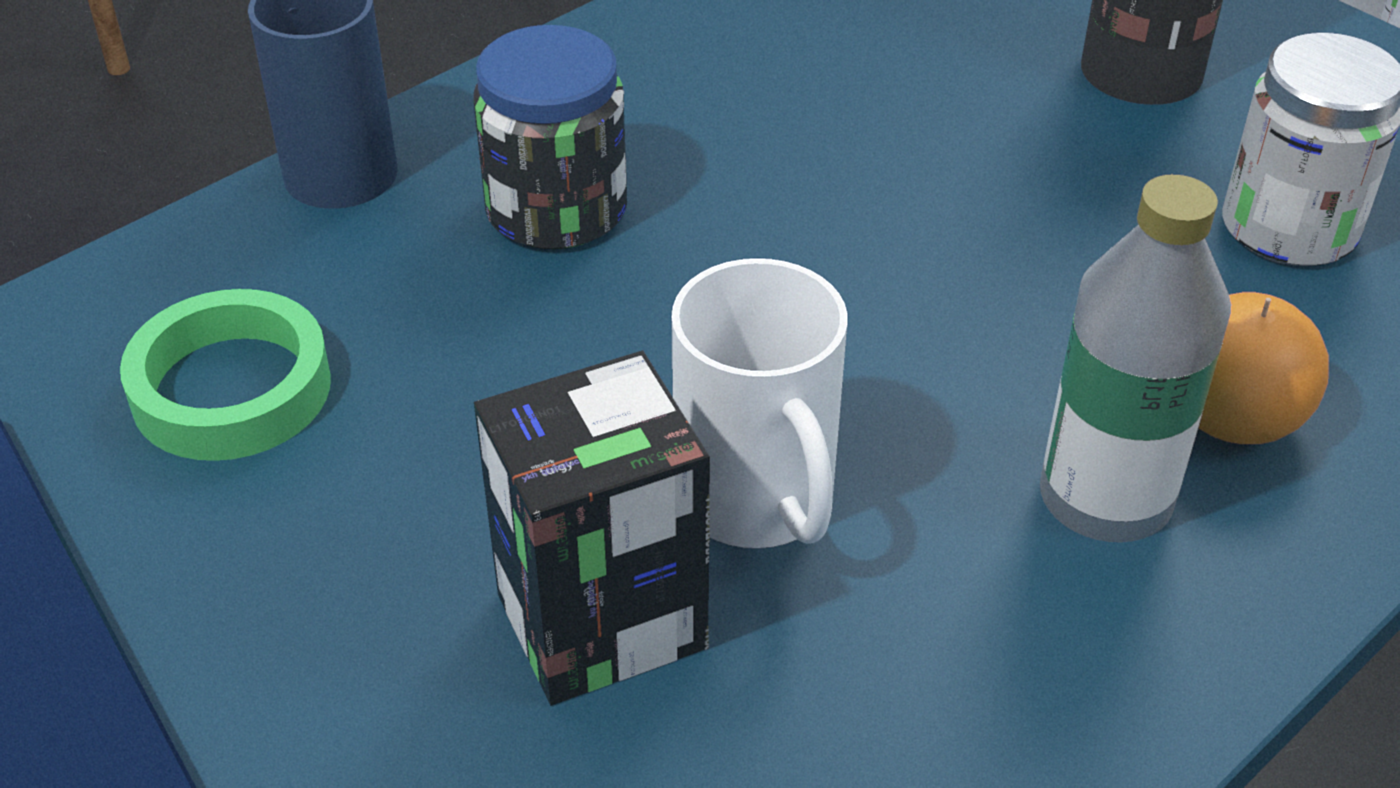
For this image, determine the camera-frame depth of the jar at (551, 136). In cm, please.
90.2
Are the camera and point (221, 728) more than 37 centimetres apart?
yep
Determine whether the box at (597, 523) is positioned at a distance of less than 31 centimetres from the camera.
nope
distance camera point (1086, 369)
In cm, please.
75.5
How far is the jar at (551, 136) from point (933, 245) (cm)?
22.2
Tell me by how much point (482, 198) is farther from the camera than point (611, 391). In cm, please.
29.0
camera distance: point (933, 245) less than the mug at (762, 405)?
nope
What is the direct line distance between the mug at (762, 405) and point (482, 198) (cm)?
31.6
